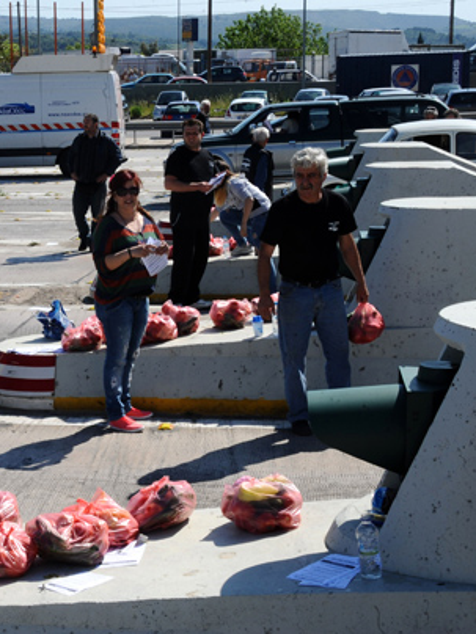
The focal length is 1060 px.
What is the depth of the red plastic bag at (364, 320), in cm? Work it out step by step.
Opposite edges: (365, 302), (365, 344)
Physical size ≈ 28.5 cm
Size in pixels = 344 - 302 = 42 px
Depth = focal length · physical size / size in pixels = 1060 · 28.5 / 42 = 719.3 cm
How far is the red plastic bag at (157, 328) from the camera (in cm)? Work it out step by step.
Opposite edges: (144, 332), (177, 332)
Physical size ≈ 25.9 cm
Size in pixels = 177 - 144 = 33 px
Depth = focal length · physical size / size in pixels = 1060 · 25.9 / 33 = 831.9 cm
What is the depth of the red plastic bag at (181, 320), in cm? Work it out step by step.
Opposite edges: (161, 312), (199, 312)
Physical size ≈ 30.0 cm
Size in pixels = 199 - 161 = 38 px
Depth = focal length · physical size / size in pixels = 1060 · 30.0 / 38 = 836.8 cm
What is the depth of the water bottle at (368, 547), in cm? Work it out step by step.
Opposite edges: (365, 516), (371, 579)
Physical size ≈ 23.3 cm
Size in pixels = √((371 - 365)² + (579 - 516)²) = 63 px
Depth = focal length · physical size / size in pixels = 1060 · 23.3 / 63 = 392.0 cm
